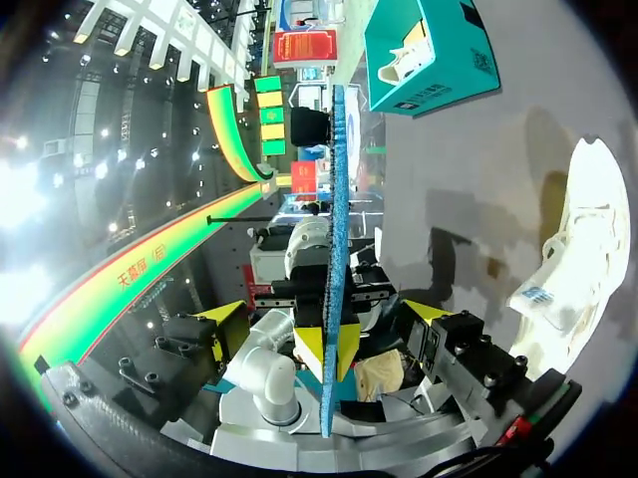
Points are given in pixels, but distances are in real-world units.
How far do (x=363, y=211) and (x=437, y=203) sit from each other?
12.413 feet

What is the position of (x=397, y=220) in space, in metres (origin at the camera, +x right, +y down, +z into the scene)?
(0.275, -0.031, 0.758)

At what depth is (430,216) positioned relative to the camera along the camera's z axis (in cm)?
51.5

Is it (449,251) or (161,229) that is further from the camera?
(161,229)

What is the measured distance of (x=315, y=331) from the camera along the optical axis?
136 millimetres

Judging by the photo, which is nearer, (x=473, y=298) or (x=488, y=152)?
(x=488, y=152)

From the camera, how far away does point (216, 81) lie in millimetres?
5667

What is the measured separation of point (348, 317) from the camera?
0.505 ft

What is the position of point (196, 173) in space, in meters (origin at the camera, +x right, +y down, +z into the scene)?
(-4.303, -1.875, 6.110)

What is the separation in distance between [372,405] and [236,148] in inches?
313.42

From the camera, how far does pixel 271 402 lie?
0.369 meters

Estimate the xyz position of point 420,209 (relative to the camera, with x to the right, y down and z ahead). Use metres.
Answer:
(0.282, -0.056, 0.572)

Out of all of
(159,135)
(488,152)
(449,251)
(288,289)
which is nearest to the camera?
(288,289)

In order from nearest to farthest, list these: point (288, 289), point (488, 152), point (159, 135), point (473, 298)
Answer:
point (288, 289) < point (488, 152) < point (473, 298) < point (159, 135)

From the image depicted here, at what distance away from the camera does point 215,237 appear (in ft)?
23.152

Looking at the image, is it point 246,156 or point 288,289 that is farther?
point 246,156

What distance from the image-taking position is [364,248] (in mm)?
2520

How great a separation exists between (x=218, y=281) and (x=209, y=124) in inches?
228.83

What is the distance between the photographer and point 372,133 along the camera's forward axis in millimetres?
3489

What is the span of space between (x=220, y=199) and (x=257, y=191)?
1.499m

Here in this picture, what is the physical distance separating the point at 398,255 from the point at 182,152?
6.957 m

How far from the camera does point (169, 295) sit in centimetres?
476.8

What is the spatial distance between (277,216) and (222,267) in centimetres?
284.7
